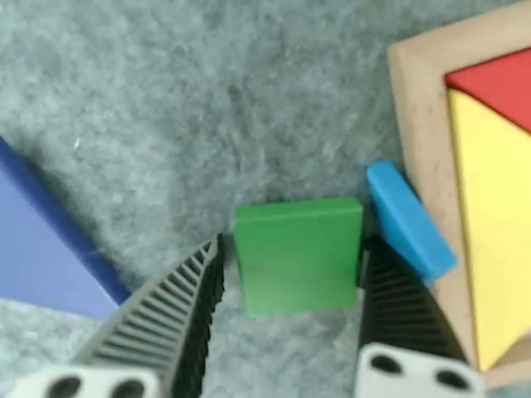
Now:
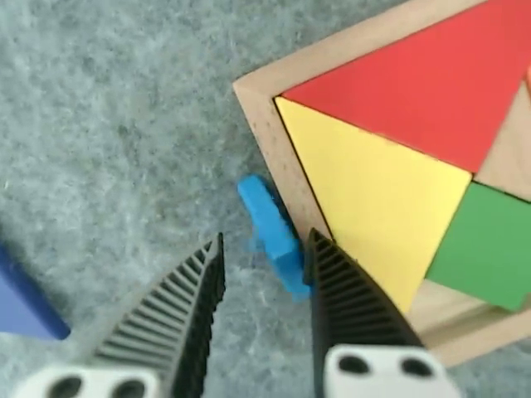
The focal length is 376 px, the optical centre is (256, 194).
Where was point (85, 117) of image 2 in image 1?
[183, 65]
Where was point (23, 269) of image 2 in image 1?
[93, 242]
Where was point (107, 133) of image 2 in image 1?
[211, 90]
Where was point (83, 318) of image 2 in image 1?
hidden
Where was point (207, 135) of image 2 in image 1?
[336, 107]
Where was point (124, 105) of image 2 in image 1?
[238, 56]
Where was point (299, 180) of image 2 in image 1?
[448, 179]
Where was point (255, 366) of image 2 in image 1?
[339, 355]
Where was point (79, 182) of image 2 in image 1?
[169, 148]
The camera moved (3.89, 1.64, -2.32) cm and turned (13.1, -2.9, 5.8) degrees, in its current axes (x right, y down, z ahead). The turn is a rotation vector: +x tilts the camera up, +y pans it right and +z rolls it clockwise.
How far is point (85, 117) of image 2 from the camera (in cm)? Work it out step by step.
Same point in image 1: (183, 65)
Lens distortion: small
Without the rotation = (183, 65) rotated by (-13.1, 2.9, -5.8) degrees = (198, 163)
Disparity in x = 198 - 85 = 113 px
Pixels from centre = 198 - 256 = -58 px
Depth = (focal length * move right - pixels from centre * move ahead) / disparity = (376 * 3.89 - (-58) * (-2.32)) / 113 = (1462.64 - 134.56) / 113 = 1328.08 / 113 = 11.8 cm
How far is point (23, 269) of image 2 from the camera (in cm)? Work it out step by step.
Same point in image 1: (93, 242)
Lens distortion: small
Without the rotation = (93, 242) rotated by (-13.1, 2.9, -5.8) degrees = (116, 348)
Disparity in x = 116 - 23 = 93 px
Pixels from centre = 116 - 256 = -140 px
Depth = (focal length * move right - pixels from centre * move ahead) / disparity = (376 * 3.89 - (-140) * (-2.32)) / 93 = (1462.64 - 324.8) / 93 = 1137.84 / 93 = 12.2 cm
